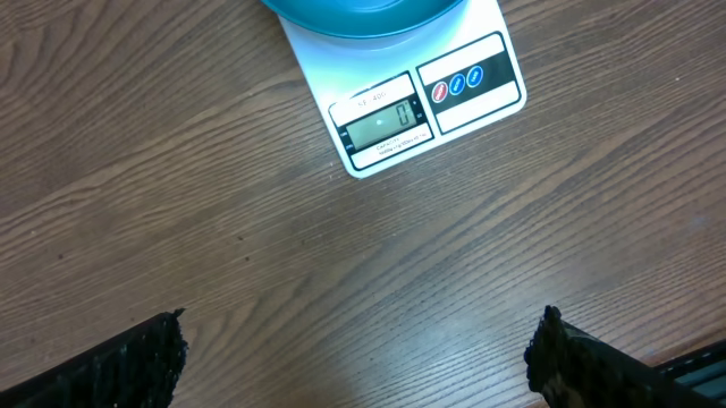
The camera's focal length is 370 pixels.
The scale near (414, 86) is positioned to the gripper's right.
Along the tool axis, the scale sits beyond the tool tip by 9 inches.
